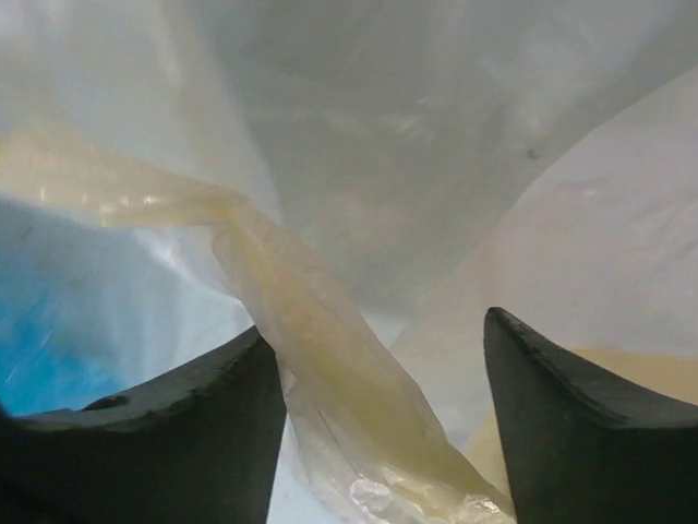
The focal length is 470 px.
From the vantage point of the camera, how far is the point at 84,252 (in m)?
0.20

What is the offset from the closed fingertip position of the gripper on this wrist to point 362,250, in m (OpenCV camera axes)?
(-0.005, -0.022, 0.075)

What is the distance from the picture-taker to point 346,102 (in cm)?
19.9

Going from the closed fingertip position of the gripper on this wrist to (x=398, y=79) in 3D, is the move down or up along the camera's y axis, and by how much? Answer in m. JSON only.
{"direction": "up", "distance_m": 0.095}

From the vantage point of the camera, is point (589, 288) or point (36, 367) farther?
point (589, 288)

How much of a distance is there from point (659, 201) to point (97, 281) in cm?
28.5

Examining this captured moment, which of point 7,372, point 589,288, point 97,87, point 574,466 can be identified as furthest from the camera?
point 589,288

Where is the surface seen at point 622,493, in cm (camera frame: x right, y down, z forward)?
(3.7, 3.2, 6.0)

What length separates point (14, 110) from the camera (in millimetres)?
177

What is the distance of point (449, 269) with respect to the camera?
0.776 ft

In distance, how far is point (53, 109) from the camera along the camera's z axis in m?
0.18

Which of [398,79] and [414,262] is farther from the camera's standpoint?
[414,262]

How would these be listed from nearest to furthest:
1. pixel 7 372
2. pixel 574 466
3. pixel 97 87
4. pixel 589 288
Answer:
pixel 574 466 < pixel 97 87 < pixel 7 372 < pixel 589 288

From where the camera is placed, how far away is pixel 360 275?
0.746 ft

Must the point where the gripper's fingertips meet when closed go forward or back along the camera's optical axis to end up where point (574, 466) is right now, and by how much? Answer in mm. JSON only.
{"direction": "back", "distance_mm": 73}

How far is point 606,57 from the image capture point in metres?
0.21

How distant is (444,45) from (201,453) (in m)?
0.18

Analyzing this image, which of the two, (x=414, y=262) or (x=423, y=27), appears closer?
(x=423, y=27)

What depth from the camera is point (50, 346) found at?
20.8cm

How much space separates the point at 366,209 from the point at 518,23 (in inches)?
4.18

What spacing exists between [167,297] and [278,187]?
0.07 meters

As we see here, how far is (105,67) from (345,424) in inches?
5.98

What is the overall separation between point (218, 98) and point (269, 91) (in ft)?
0.07

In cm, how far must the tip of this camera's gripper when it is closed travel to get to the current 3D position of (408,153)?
9.2

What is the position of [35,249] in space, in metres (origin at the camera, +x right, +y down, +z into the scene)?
(-0.122, -0.005, 0.194)

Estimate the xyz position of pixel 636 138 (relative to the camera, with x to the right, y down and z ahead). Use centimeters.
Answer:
(15.1, -6.5, 23.3)

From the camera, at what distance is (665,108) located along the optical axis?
230mm
